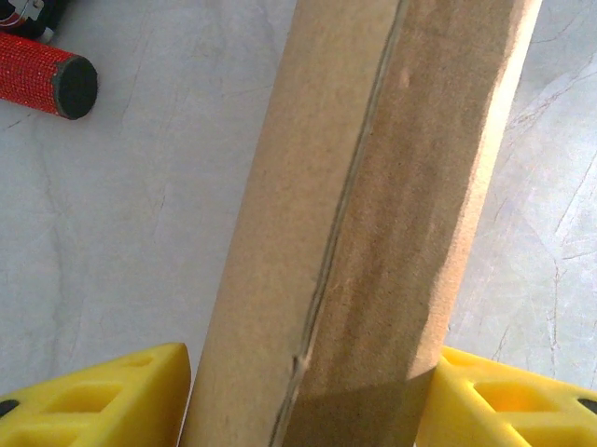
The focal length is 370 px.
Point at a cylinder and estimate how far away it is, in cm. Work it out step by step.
Location: (44, 78)
Edge pixels: (35, 108), (53, 48)
Size in pixels = sqrt((53 - 35)^2 + (108 - 48)^2) = 63 px
Real size: about 3.6 cm
Depth = focal length * real size / size in pixels = 370 * 3.6 / 63 = 21.1 cm
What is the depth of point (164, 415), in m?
0.078
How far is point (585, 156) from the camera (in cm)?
23.1
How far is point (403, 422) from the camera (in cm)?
7.2
